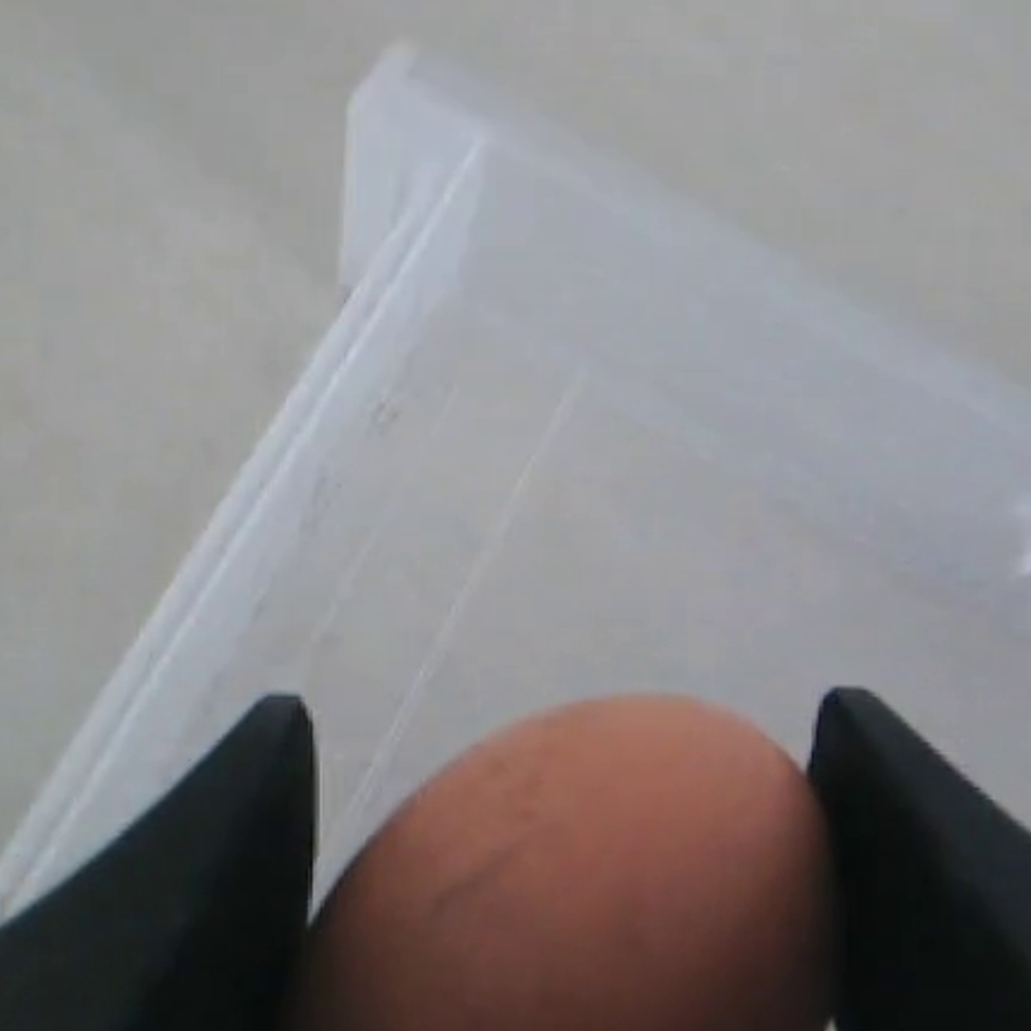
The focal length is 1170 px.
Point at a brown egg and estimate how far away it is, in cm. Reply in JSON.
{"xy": [597, 905], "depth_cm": 8.7}
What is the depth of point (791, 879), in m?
0.096
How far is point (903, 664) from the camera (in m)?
0.284
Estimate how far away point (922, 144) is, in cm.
33.9
